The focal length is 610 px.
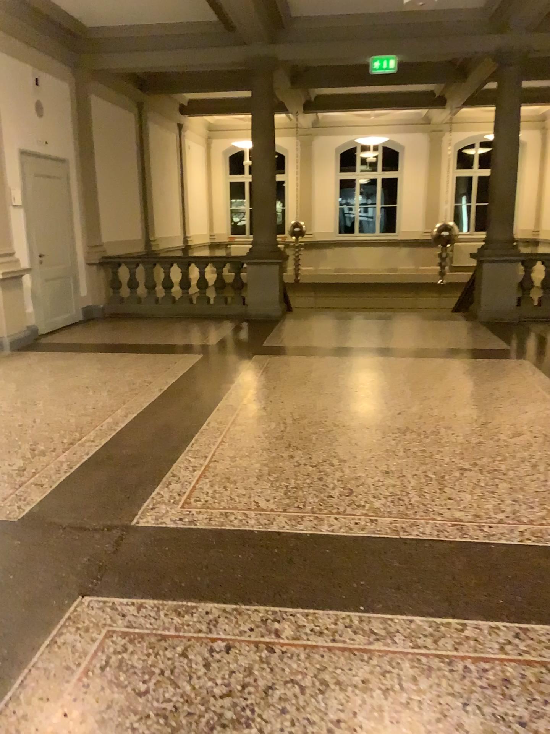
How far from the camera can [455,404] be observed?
441 centimetres

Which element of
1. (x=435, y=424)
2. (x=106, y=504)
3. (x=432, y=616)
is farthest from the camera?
(x=435, y=424)

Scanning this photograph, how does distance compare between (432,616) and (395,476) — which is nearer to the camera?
(432,616)

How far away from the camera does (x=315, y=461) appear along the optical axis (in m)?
3.55

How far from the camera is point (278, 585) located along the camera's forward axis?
234 centimetres

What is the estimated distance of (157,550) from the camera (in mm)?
2586

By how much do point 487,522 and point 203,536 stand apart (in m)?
1.29

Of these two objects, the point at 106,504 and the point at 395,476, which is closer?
the point at 106,504

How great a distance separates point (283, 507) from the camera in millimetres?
2992

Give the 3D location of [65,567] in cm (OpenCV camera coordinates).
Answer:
(-84, 85, 248)

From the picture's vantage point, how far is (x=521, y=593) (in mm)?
2252

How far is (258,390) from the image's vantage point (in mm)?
4812

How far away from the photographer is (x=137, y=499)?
10.2 ft

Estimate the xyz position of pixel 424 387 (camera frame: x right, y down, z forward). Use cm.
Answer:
(117, 22, 476)

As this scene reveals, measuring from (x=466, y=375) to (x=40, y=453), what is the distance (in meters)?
3.29

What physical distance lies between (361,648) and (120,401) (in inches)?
121

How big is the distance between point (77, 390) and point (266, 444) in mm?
1927

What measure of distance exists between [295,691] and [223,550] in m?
0.82

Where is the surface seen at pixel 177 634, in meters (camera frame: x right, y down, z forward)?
(-0.33, 0.93, 2.08)

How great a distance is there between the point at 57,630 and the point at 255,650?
0.69 m

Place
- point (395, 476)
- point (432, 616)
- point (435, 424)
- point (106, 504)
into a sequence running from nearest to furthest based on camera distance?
point (432, 616), point (106, 504), point (395, 476), point (435, 424)

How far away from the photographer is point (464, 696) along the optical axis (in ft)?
5.89
